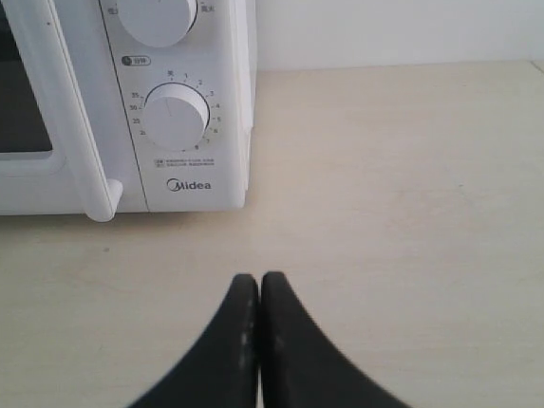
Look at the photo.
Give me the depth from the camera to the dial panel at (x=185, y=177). 36.4 cm
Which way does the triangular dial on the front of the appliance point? The dials on the front of the appliance are round, not triangular.
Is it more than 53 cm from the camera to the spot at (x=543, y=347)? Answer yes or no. No
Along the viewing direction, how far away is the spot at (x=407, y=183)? 44.1 cm
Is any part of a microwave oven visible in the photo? Yes, part of a microwave oven is visible at the upper left.
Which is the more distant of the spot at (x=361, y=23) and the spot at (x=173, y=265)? The spot at (x=361, y=23)
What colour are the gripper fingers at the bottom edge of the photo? The gripper fingers are black.
